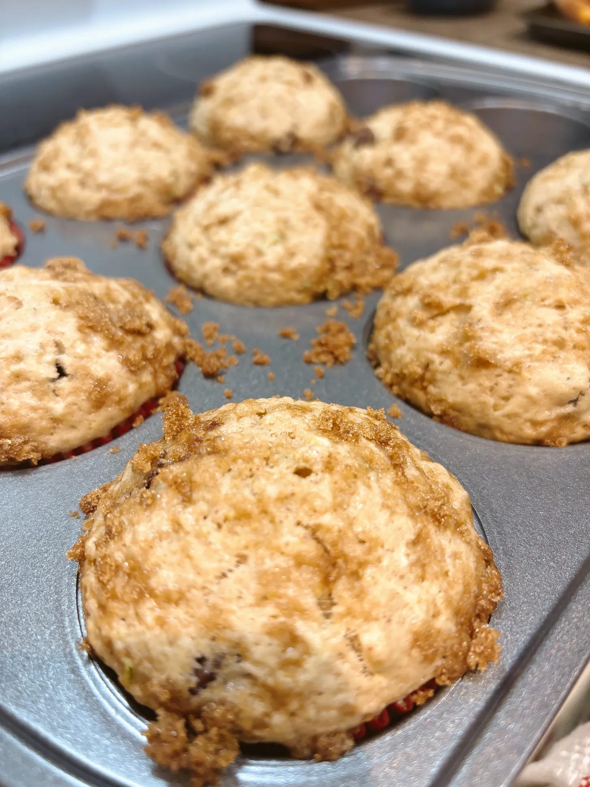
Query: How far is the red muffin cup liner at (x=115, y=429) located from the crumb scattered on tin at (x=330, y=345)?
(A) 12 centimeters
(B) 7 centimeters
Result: B
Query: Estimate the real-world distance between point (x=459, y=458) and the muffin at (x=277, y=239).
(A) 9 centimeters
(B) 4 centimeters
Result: A
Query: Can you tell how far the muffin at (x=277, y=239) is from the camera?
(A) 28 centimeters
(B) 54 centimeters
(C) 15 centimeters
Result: A
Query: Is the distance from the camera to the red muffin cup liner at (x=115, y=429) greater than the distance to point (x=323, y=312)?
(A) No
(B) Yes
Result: A
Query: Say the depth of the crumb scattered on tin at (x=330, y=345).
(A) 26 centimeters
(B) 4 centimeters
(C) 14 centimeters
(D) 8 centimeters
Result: A
